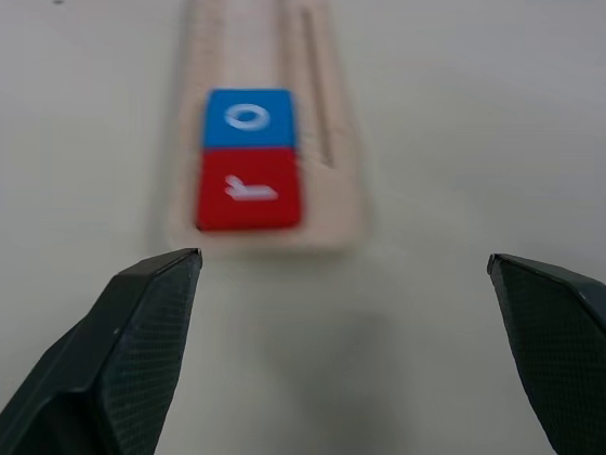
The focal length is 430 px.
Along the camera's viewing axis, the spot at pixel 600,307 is 6.4 centimetres out.
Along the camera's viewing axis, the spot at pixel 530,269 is 8.3 centimetres out.
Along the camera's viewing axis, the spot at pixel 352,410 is 10.6 centimetres out.
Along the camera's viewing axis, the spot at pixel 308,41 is 19.6 centimetres out.
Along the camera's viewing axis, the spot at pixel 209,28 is 20.2 centimetres out.
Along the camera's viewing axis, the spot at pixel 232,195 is 13.1 centimetres out.
